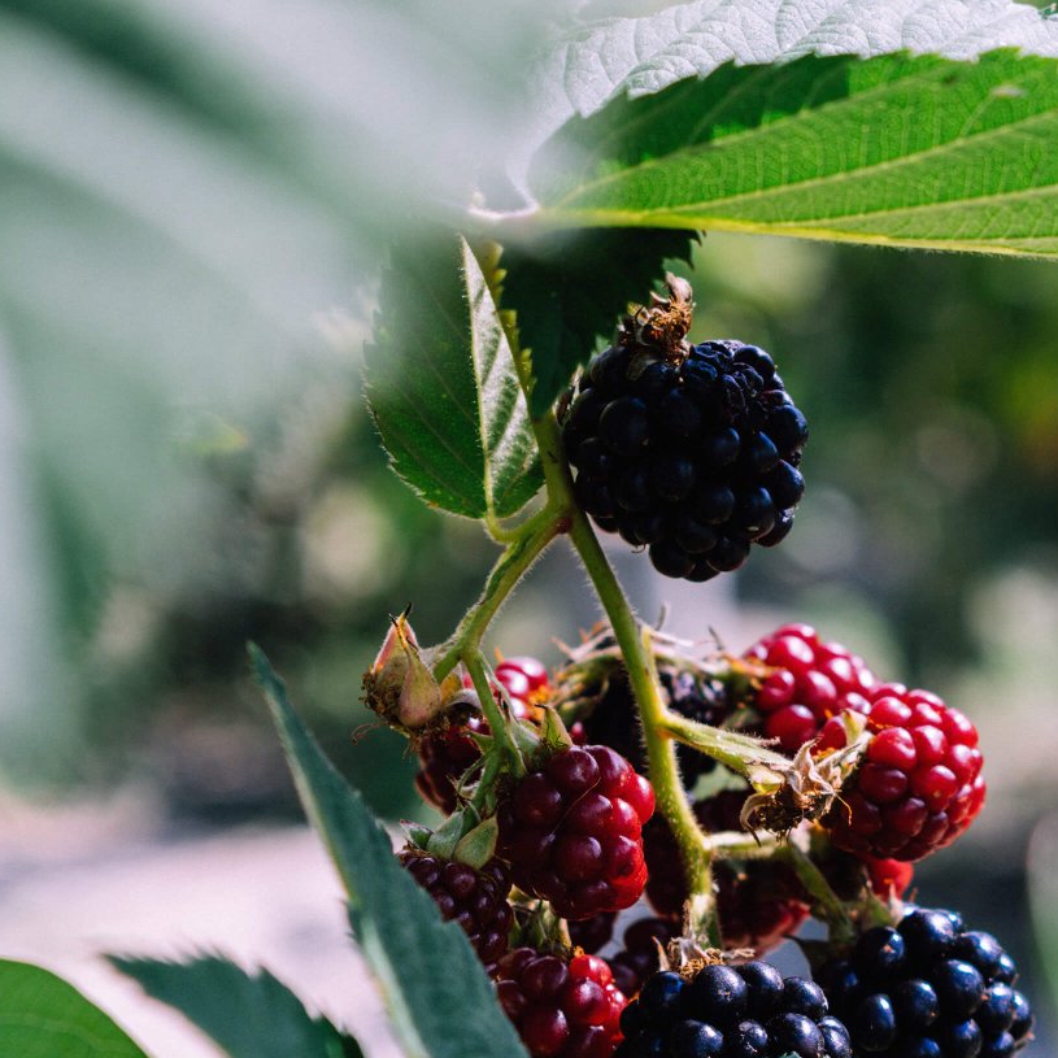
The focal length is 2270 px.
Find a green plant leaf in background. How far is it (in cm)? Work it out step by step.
Location: (451, 386)
Opposite edges: (413, 251), (483, 517)
Size in pixels = sqrt((483 - 413)^2 + (517 - 251)^2) = 275 px
True size ≈ 2.2 cm
Depth = focal length * true size / size in pixels = 2270 * 2.2 / 275 = 18.2 cm
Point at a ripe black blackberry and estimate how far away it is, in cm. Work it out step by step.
Location: (683, 443)
Opposite edges: (628, 318), (738, 567)
Size in pixels = sqrt((738 - 628)^2 + (567 - 318)^2) = 272 px
True size ≈ 2.3 cm
Depth = focal length * true size / size in pixels = 2270 * 2.3 / 272 = 19.2 cm
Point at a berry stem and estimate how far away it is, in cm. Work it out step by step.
Location: (640, 693)
Opposite edges: (544, 413), (718, 943)
Size in pixels = sqrt((718 - 544)^2 + (943 - 413)^2) = 558 px
True size ≈ 4.9 cm
Depth = focal length * true size / size in pixels = 2270 * 4.9 / 558 = 19.9 cm
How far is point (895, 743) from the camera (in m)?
0.21
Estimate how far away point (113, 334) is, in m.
0.10
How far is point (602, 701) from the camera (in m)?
0.22
